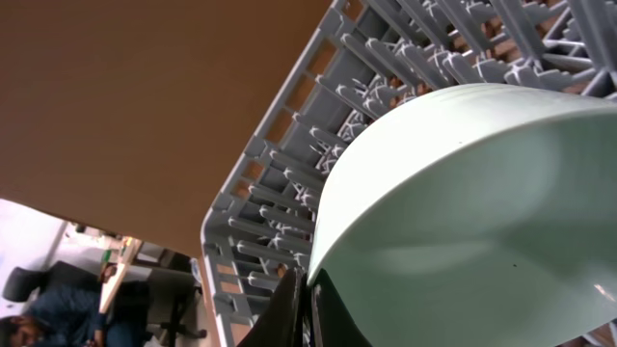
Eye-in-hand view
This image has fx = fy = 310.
Question: What's the camera's distance to the point at <69, 333>, in cm? Reply in plain English.
Answer: I'd estimate 175.7 centimetres.

Question: What distance is there between the point at <69, 333> and the point at <144, 333>, in cm? Reply in plain English.
Answer: roughly 41.3 centimetres

Question: What's the z-distance of the point at <59, 61> from the camera, in cm? Reply in plain English.
Answer: Looks like 47.3 centimetres.

Question: camera to the point at <144, 333> longer than camera to the point at <571, 38>?
Answer: yes

Question: Estimate the real-world distance between the point at <245, 224> and the point at <502, 72>. In cm, please. Reply in plain English.
Answer: Around 33.2 centimetres.

Question: Report the depth value at the point at <279, 115>. In cm, please. Reply in plain English.
Answer: The camera is 42.2 centimetres from the point at <279, 115>.

Question: At what distance from the camera does the point at <245, 224> appear, in cm? Reply in plain English.
Answer: Around 41.9 centimetres.

Question: Tell me how far into the scene the point at <502, 72> sits, measured from the camera. In cm, please. Reply in plain English.
Answer: 26.5 centimetres.

